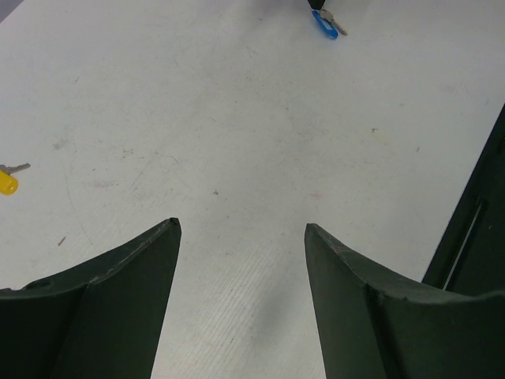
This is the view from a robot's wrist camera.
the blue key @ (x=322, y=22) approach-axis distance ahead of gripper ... 34.5 centimetres
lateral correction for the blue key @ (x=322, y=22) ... right
